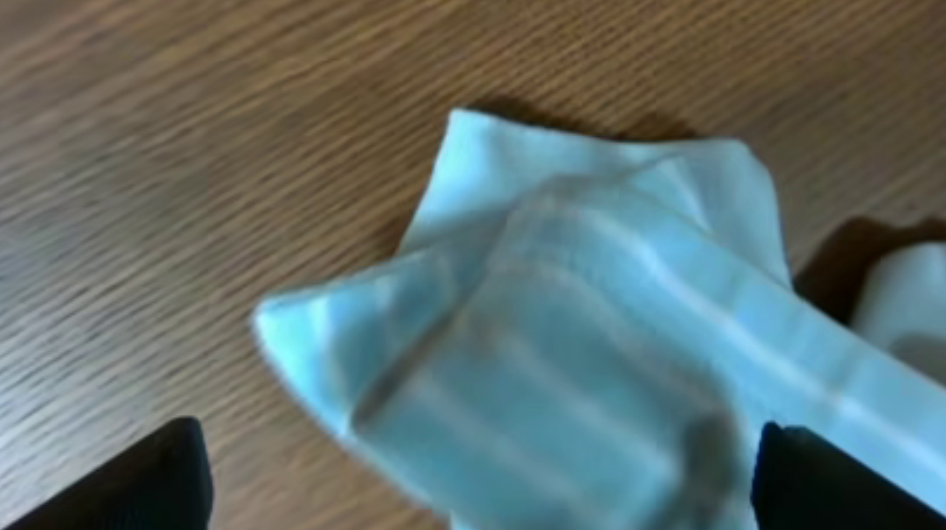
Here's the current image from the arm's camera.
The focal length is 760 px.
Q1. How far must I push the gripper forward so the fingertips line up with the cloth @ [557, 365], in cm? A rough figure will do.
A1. approximately 2 centimetres

